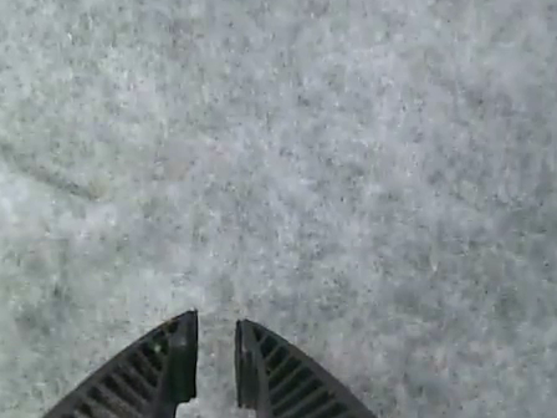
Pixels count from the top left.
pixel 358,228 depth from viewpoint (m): 0.149
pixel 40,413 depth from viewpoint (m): 0.134
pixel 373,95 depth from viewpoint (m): 0.157
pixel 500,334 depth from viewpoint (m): 0.147
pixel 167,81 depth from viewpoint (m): 0.153
